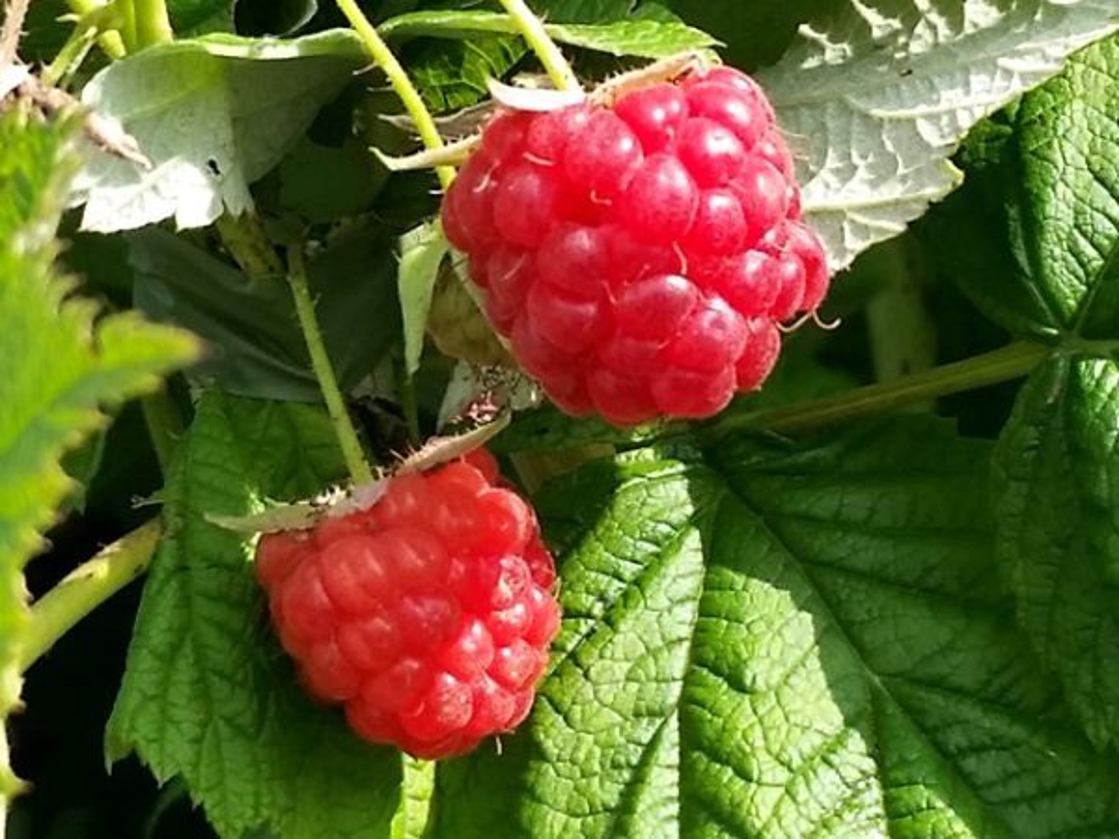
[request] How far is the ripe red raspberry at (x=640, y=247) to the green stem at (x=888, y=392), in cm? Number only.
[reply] 4
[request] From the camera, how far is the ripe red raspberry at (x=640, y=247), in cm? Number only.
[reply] 14
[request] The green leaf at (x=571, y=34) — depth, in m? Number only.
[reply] 0.15
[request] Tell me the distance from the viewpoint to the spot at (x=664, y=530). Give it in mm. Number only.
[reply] 169
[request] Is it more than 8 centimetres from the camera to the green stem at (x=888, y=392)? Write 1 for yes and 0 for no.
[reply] 1
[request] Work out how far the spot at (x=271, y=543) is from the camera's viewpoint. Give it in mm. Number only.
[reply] 153
